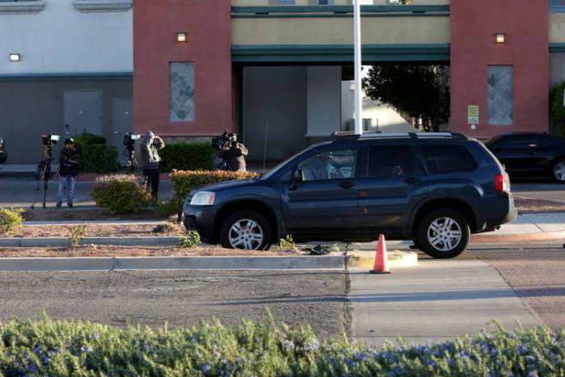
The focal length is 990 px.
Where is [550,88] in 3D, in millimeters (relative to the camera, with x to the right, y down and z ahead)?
(8903, -3323, 32783)

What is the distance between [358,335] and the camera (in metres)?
9.12

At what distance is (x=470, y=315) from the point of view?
10017mm

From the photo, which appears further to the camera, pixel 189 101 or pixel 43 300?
pixel 189 101

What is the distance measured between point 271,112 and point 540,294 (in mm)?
29740

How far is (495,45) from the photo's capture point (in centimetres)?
3278

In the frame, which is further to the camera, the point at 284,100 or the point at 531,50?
the point at 284,100

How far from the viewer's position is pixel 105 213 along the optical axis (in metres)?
21.0

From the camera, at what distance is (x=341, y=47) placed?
108 ft

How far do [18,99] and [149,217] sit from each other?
19.7 m

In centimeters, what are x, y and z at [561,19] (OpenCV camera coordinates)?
(934, -565, 3301)

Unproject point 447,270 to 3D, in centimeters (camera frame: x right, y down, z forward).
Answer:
(225, 112, 1345)

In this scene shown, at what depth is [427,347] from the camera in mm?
5282

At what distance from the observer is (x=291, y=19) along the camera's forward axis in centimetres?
3296

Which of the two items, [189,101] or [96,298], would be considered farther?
[189,101]

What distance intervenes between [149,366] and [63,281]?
7384 mm

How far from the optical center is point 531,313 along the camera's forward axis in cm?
1005

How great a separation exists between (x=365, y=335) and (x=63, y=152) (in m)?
14.8

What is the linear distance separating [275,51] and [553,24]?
9339mm

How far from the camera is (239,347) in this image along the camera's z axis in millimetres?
5366

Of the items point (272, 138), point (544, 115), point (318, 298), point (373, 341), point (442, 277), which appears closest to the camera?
point (373, 341)

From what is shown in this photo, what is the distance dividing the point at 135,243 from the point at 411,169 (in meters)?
4.38

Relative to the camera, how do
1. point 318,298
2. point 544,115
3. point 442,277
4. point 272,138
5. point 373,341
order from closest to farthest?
point 373,341, point 318,298, point 442,277, point 544,115, point 272,138
